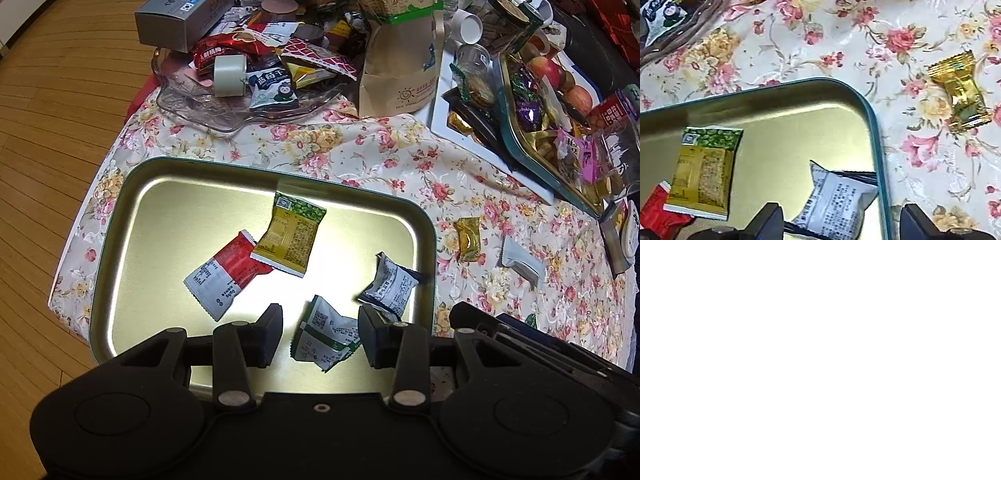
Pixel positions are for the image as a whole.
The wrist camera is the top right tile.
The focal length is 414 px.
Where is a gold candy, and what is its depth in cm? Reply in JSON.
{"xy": [959, 93], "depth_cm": 26.6}
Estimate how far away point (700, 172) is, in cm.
29.4
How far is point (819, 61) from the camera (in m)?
0.321
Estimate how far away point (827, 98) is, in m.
0.298
